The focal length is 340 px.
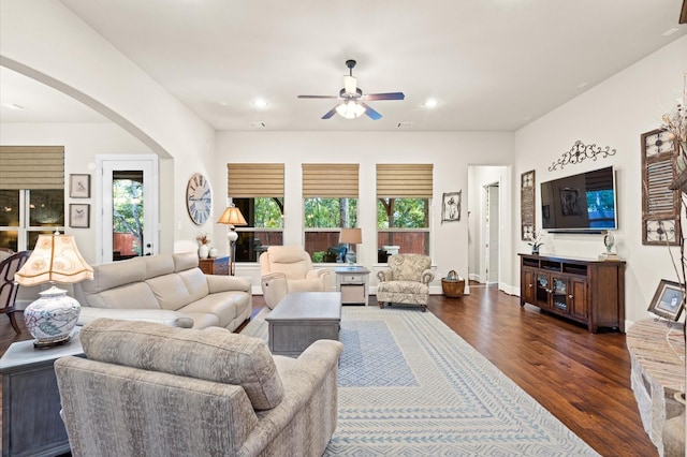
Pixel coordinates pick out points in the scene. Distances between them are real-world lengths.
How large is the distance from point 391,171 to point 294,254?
239 cm

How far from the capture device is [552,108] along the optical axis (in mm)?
5188

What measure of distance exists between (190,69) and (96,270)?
2.49 meters

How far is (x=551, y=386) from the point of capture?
8.53 feet

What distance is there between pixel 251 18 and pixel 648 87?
413cm

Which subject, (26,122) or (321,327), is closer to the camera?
(321,327)

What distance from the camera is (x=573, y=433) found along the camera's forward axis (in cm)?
201

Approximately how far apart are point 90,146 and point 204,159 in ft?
5.76

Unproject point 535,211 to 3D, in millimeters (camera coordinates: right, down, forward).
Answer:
(3177, -276, 5664)

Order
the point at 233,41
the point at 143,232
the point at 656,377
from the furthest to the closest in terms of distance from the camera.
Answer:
the point at 143,232 > the point at 233,41 > the point at 656,377

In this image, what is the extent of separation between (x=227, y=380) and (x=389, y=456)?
1.19 meters

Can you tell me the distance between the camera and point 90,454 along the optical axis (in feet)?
4.11

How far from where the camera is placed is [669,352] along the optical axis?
132 centimetres

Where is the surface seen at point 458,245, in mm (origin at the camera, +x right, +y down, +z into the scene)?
(2155, 311, 6379)

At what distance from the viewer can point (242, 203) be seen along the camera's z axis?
21.3ft

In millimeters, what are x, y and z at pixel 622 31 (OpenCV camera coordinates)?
(2586, -1829, 3172)

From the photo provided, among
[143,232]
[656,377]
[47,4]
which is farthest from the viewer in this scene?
[143,232]

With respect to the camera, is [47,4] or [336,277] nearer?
[47,4]

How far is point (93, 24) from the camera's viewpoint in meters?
3.06

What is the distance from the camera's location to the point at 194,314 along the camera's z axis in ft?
10.4

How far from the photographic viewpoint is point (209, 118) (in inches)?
221

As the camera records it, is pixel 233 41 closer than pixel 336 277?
Yes

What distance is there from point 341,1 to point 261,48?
1088 mm
